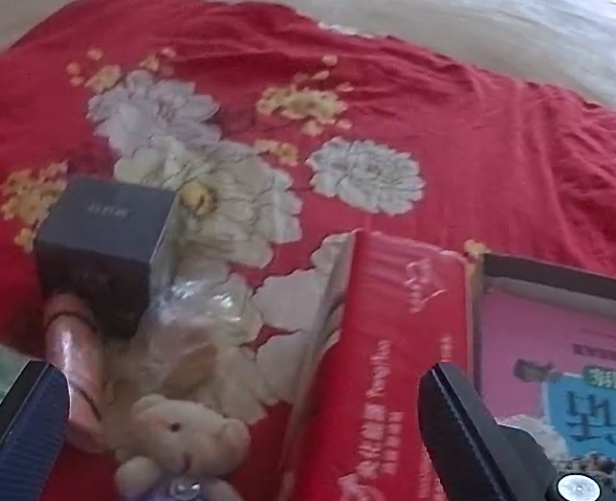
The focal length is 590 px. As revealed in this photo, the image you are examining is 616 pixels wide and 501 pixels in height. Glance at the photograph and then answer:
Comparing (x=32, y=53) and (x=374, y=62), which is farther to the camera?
(x=374, y=62)

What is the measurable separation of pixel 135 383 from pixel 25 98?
14.36 inches

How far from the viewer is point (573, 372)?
370 mm

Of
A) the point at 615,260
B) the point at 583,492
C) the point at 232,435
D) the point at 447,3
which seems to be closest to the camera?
the point at 583,492

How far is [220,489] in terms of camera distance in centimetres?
26.7

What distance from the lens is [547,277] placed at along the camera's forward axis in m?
0.41

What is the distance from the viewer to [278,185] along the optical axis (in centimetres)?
48.6

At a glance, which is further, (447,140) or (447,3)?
(447,3)

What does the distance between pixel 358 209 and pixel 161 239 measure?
0.614 ft

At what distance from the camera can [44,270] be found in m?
0.33

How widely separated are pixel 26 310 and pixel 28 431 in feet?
0.96

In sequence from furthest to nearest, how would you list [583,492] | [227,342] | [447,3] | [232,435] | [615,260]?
[447,3]
[615,260]
[227,342]
[232,435]
[583,492]

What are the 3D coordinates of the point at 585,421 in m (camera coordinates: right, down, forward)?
(0.181, 0.112, 0.342)

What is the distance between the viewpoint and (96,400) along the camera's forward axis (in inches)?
11.59

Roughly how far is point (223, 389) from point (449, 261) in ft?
0.48

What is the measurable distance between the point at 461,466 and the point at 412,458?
0.14 metres

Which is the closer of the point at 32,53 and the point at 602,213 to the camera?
the point at 602,213

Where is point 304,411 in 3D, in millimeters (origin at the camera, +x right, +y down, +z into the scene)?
(-1, 72, 258)

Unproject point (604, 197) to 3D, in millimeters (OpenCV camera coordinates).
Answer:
(287, -46, 519)

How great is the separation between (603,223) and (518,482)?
19.18 inches

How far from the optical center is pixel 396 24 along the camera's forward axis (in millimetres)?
808

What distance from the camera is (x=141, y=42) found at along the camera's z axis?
63.6cm

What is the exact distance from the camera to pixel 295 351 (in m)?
0.36
